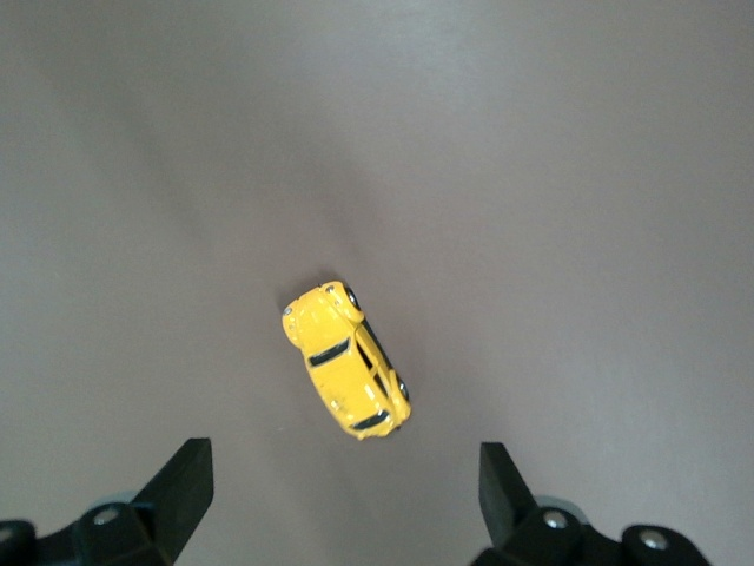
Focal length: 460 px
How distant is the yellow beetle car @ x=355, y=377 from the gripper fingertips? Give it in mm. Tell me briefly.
Close to 108 mm.

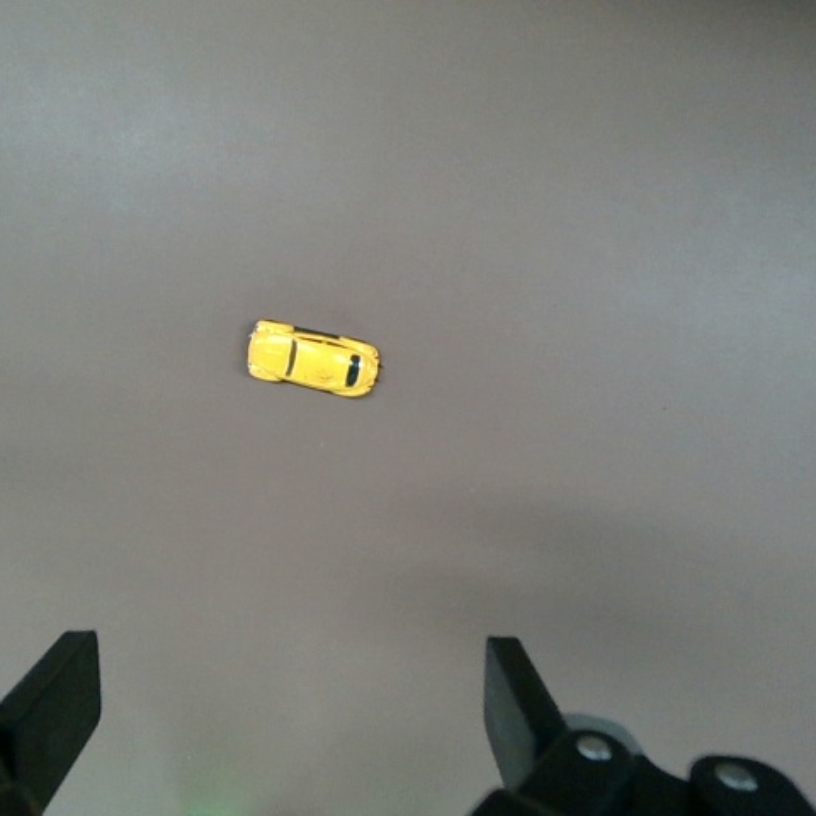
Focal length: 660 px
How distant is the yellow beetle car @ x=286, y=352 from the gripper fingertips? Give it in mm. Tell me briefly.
Close to 374 mm.

